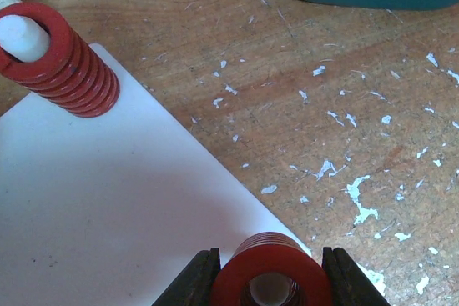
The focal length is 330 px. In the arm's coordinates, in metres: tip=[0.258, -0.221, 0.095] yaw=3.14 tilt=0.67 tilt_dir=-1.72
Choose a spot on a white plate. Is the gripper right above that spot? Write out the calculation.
White plate: pixel (106, 213)
Going straight down, the gripper lands at: (272, 265)
Gap right in the image: about -0.073 m
Gap up in the image: about 0.017 m
Image right, in the arm's axes = (cos(yaw), sin(yaw)) = (cos(3.14), sin(3.14)) = (-1.000, 0.002)
Image up, in the arm's axes = (-sin(yaw), cos(yaw)) = (-0.002, -1.000)
Move = gap right * image right + gap up * image up = -0.073 * (-1.000, 0.002) + 0.017 * (-0.002, -1.000) = (0.073, -0.017) m
New position = tip + move = (0.258, -0.221) + (0.073, -0.017) = (0.331, -0.238) m
Distance to move = sqrt(0.073^2 + (-0.017)^2) = 0.075 m
Lined up (within 0.02 m)? 0.075 >= 0.02, so no
